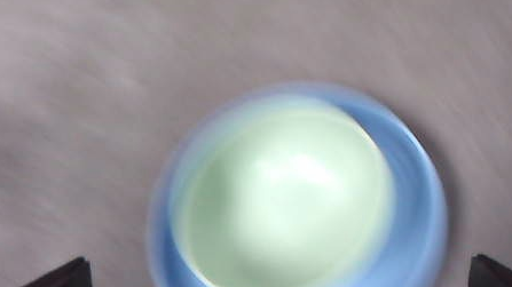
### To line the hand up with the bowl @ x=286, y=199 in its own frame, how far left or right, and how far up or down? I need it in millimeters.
right 5 mm; down 100 mm

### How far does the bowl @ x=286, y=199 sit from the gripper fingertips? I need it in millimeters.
258 mm

